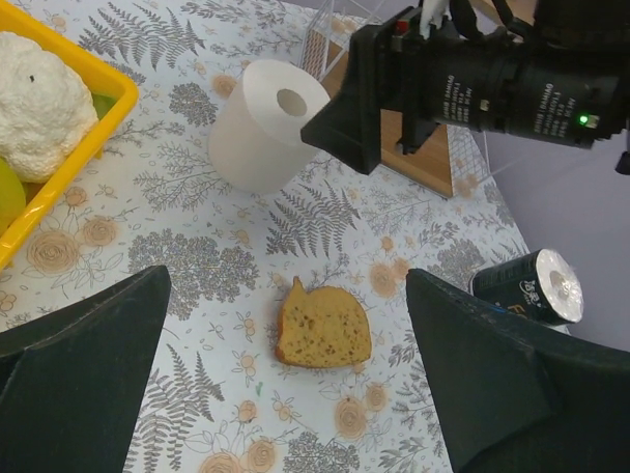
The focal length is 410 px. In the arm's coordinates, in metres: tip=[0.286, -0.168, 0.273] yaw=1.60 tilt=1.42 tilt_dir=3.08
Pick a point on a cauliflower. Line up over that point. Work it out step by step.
Cauliflower: at (24, 100)
Going straight down, the gripper lands at: (138, 376)
Gap right in the image ~ -0.132 m
Gap up in the image ~ 0.166 m
Image right, in the arm's axes = (cos(yaw), sin(yaw)) = (cos(1.60), sin(1.60)) = (-0.029, 1.000)
Image up, in the arm's axes = (-sin(yaw), cos(yaw)) = (-1.000, -0.029)
Move = gap right * image right + gap up * image up = -0.132 * (-0.029, 1.000) + 0.166 * (-1.000, -0.029) = (-0.162, -0.137) m
Target = tip + move = (0.286, -0.168) + (-0.162, -0.137) = (0.124, -0.305) m
Distance to move = sqrt((-0.162)**2 + (-0.137)**2) = 0.212 m
Lined up to begin with (within 0.02 m)? 0.212 >= 0.02, so no
